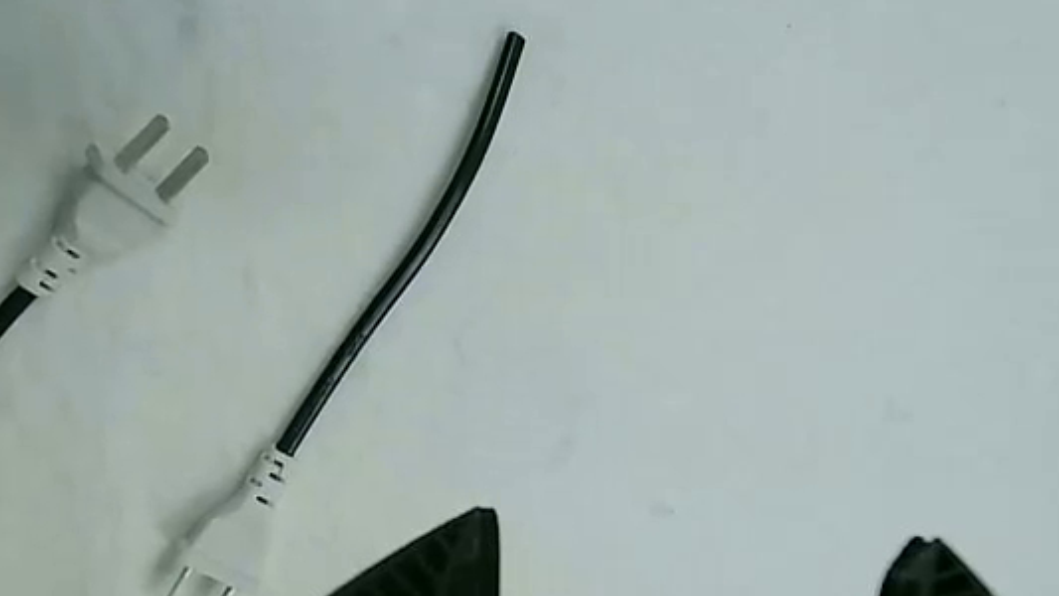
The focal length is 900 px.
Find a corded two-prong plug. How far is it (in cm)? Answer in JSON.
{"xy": [229, 545], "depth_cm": 25.0}
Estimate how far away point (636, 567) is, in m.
0.30
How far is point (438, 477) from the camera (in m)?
0.27
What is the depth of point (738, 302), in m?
0.29
